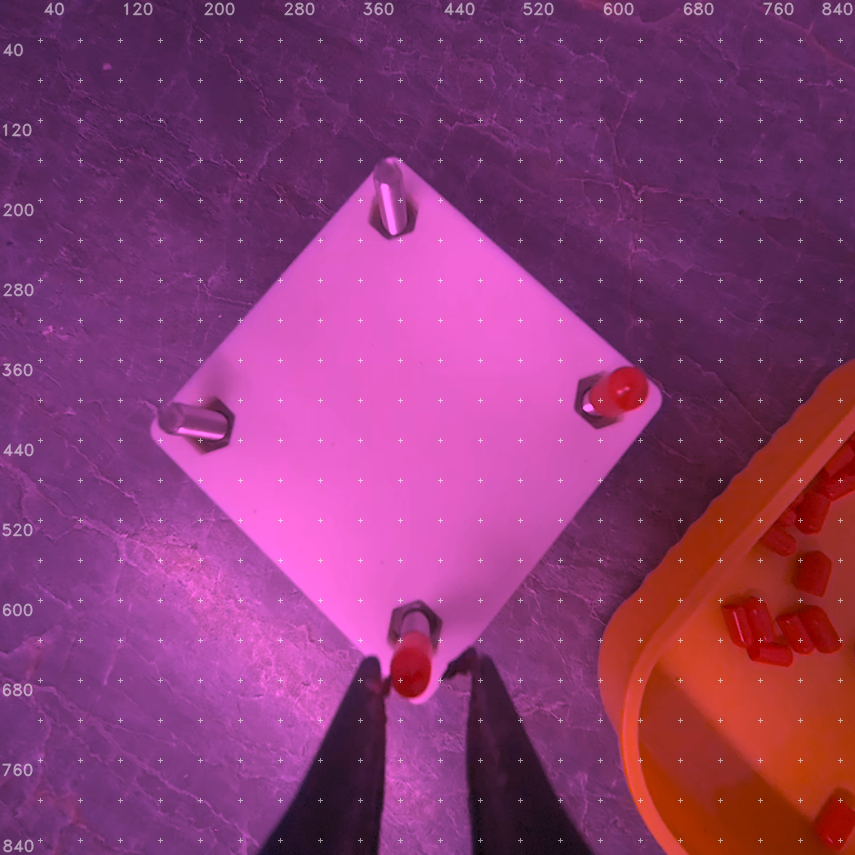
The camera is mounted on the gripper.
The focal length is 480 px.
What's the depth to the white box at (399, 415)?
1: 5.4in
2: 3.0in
1
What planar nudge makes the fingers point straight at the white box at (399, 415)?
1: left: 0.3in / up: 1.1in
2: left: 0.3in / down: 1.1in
1
